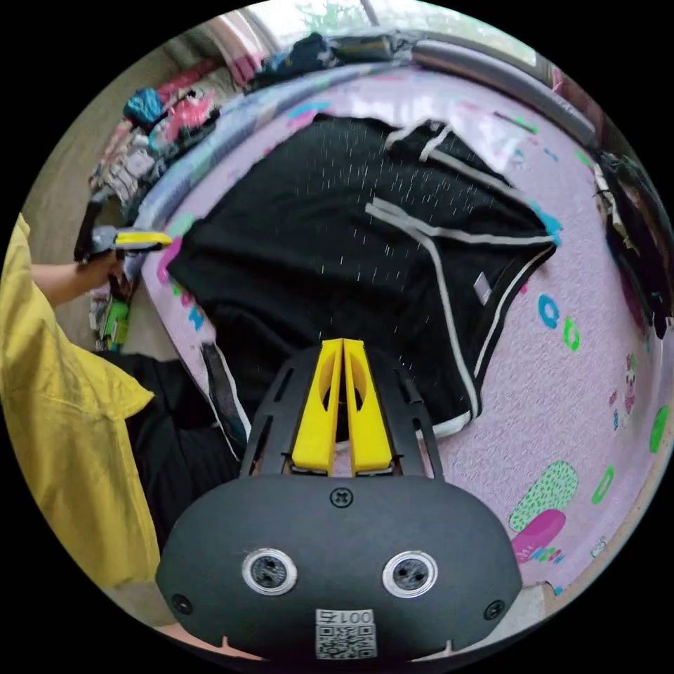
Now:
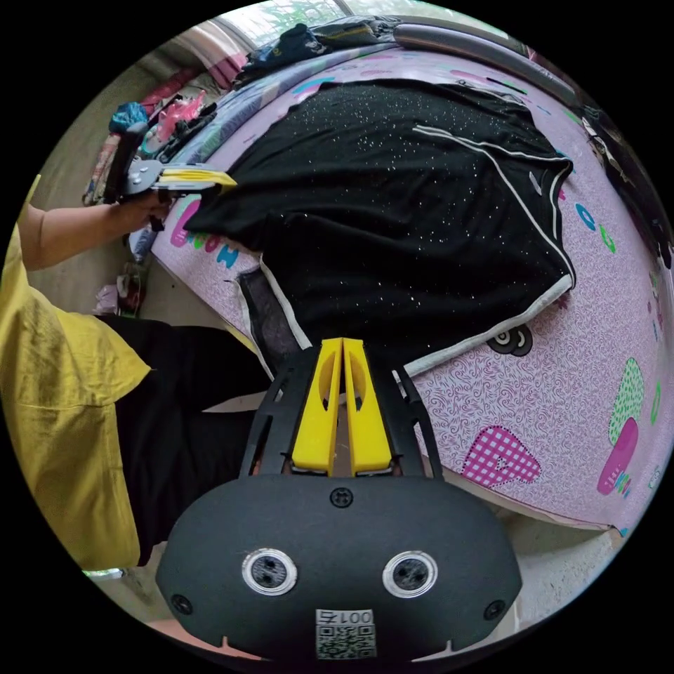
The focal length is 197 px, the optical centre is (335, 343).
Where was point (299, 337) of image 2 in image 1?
[239, 410]
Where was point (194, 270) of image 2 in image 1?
[172, 317]
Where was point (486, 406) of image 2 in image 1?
hidden
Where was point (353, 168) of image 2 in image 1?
[295, 259]
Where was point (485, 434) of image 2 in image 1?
hidden
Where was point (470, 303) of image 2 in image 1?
hidden
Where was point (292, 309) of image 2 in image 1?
[236, 389]
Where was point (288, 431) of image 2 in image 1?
on the gripper
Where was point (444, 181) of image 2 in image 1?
[374, 286]
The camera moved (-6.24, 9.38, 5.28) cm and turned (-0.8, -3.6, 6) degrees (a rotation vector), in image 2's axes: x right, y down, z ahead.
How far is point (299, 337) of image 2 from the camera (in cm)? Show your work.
Same point in image 1: (239, 410)
Lens distortion: too large to triangulate
Depth by eye ≈ 17.0 cm
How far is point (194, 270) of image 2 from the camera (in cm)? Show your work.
Same point in image 1: (172, 317)
Lens distortion: too large to triangulate
Depth by eye ≈ 25.0 cm
